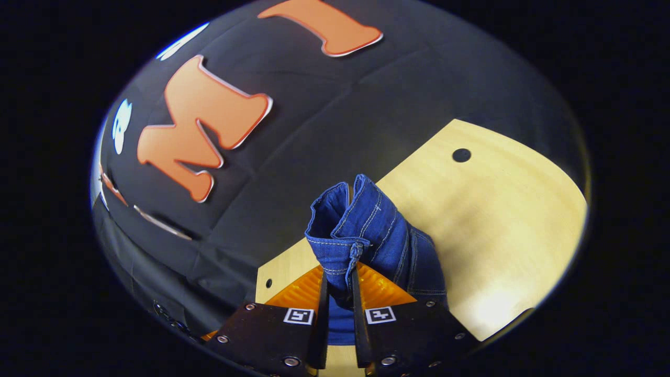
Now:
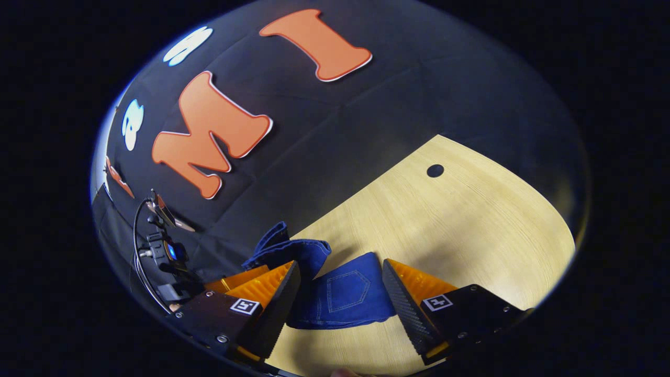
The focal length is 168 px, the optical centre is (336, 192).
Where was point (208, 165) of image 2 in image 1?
[197, 160]
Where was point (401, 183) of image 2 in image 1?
[423, 171]
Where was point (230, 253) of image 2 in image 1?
[233, 262]
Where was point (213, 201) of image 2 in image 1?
[206, 204]
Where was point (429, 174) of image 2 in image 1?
[455, 159]
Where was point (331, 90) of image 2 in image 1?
[340, 66]
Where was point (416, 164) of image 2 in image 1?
[438, 150]
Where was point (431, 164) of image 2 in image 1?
[455, 148]
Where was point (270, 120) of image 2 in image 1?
[269, 99]
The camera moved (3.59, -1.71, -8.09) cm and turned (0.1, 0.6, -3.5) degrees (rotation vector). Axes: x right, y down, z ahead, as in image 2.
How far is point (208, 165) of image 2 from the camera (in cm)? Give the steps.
Match in image 1: (197, 160)
Lens distortion: too large to triangulate
Estimated depth ≈ 36.2 cm
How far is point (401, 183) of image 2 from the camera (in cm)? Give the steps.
Match in image 1: (423, 171)
Lens distortion: too large to triangulate
Estimated depth ≈ 49.0 cm
